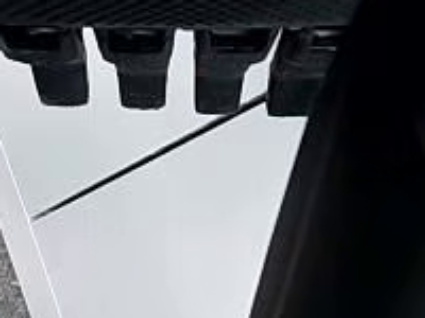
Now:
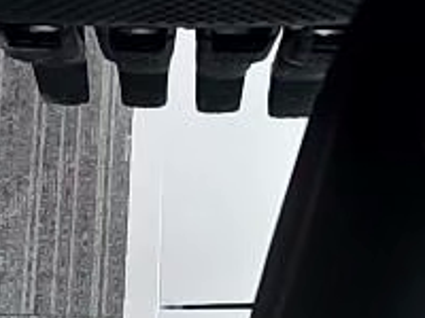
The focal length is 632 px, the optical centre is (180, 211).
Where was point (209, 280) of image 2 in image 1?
[65, 172]
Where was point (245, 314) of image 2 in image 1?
[97, 193]
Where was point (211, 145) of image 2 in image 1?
hidden
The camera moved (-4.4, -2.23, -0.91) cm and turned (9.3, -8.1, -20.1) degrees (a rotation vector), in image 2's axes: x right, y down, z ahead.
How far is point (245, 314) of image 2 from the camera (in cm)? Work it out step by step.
In image 1: (97, 193)
Lens distortion: small
With the camera's turn undone = (97, 193) rotated by (-9.3, 8.1, 20.1) degrees = (178, 282)
Shift in x = 178 - 245 = -67 px
Pixels from centre = 178 - 180 = -2 px
Depth = (focal length * move right - pixels from centre * move ahead) / shift = (632 * (-4.4) - (-2) * (-0.91)) / (-67) = (-2780.8 - 1.82) / (-67) = -2782.62 / (-67) = 41.5 cm
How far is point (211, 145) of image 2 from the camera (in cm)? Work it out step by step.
In image 1: hidden, so can't triangulate
Estimated depth ~ 48.6 cm
